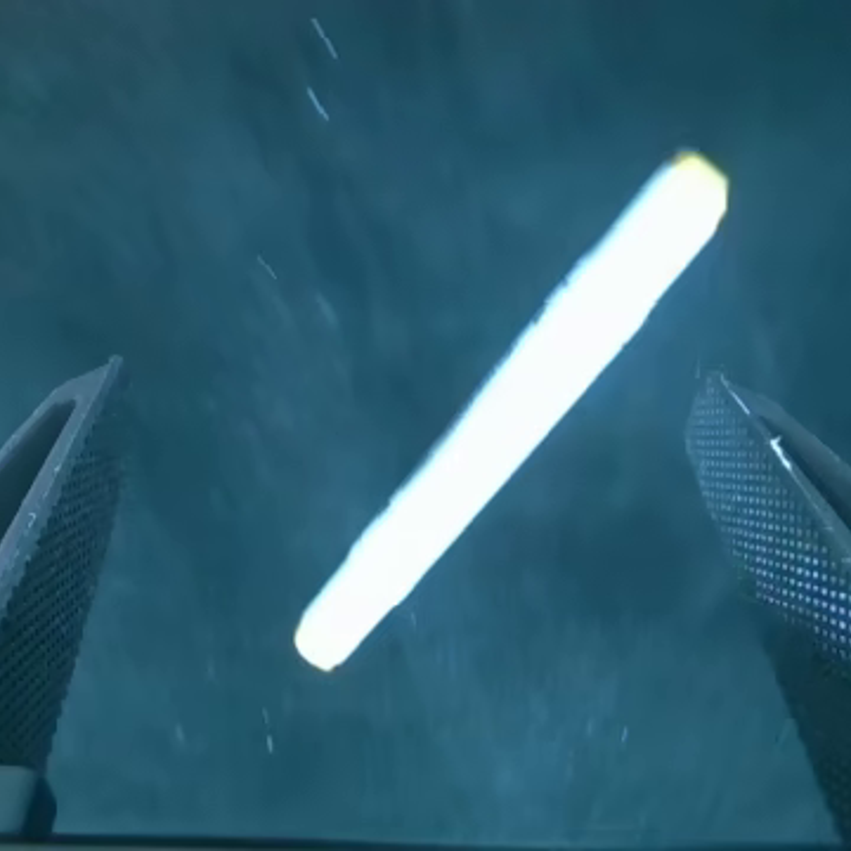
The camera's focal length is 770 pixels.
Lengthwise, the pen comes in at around 155 millimeters.
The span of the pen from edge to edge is 19 millimeters.
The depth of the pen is 181 millimeters.
